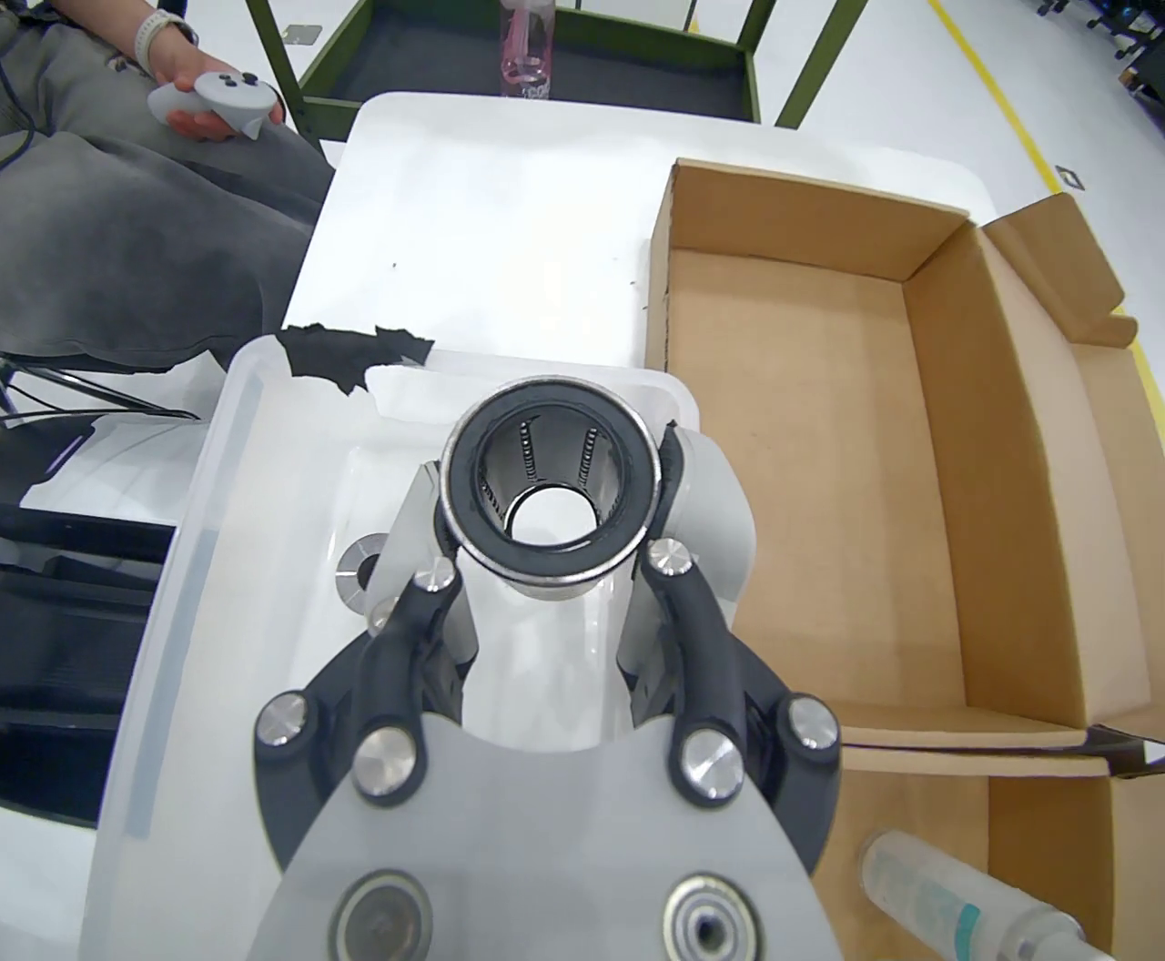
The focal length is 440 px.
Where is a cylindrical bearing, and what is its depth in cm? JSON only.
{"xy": [552, 558], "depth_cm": 9.8}
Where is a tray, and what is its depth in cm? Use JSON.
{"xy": [183, 547], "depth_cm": 15.5}
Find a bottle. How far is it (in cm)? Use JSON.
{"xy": [947, 895], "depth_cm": 15.7}
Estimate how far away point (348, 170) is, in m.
0.346
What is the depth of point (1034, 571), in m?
0.212
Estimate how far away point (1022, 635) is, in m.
0.211
